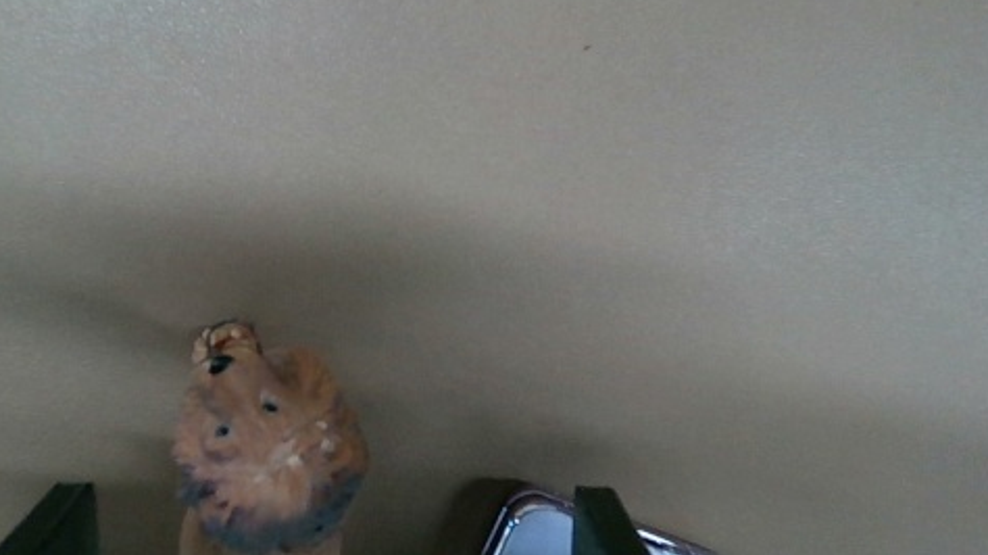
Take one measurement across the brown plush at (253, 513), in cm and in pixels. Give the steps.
Actual size: about 2.8 cm
Endpoints: (184, 499), (338, 530)
Apparent size = sqrt((338 - 184)^2 + (530 - 499)^2) = 157 px
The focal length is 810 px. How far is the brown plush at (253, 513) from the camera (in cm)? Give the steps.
Distance from the camera = focal length * actual size / apparent size = 810 * 2.8 / 157 = 14.4 cm
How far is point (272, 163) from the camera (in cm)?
19.1
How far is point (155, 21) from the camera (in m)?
0.18
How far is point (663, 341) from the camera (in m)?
0.21
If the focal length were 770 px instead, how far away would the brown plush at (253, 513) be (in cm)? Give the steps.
Distance from the camera = focal length * actual size / apparent size = 770 * 2.8 / 157 = 13.7 cm
